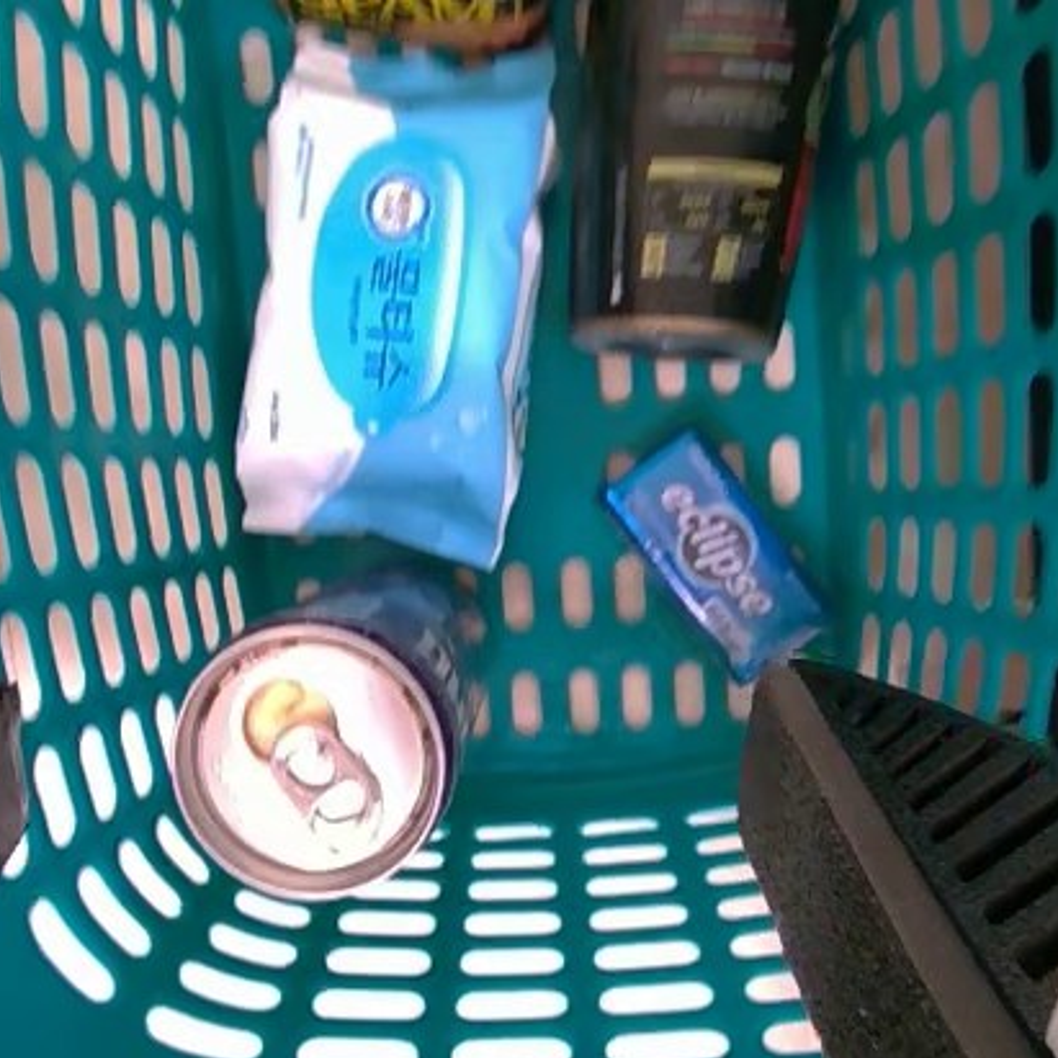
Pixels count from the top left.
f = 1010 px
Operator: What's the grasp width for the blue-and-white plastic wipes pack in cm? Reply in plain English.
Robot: A gripper closing on the blue-and-white plastic wipes pack needs an opening of about 7.7 cm.
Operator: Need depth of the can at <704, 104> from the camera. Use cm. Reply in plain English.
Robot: Along the camera's viewing axis, the can at <704, 104> is 25.7 cm out.
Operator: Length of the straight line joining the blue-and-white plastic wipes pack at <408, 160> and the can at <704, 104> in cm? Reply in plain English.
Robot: From the blue-and-white plastic wipes pack at <408, 160> to the can at <704, 104> it is 8.0 cm.
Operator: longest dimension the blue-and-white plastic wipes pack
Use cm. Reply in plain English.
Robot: Lengthwise, the blue-and-white plastic wipes pack comes in at around 14.3 cm.
